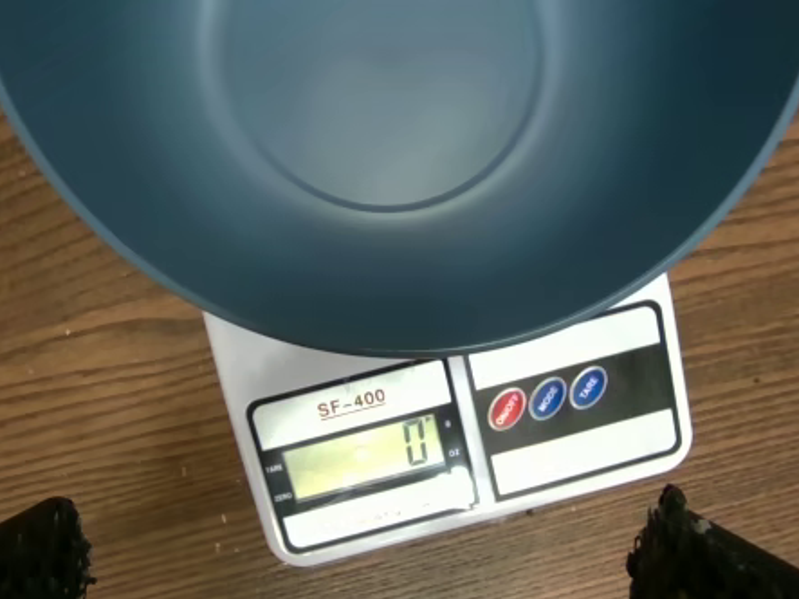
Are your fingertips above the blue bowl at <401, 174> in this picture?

no

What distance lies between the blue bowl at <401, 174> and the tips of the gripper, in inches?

4.6

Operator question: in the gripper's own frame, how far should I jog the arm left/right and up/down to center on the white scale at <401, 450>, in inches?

right by 0.4, down by 2.0

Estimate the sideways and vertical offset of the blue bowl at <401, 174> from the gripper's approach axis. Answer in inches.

right by 0.4, up by 1.4

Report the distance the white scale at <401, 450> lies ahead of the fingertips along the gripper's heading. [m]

0.088

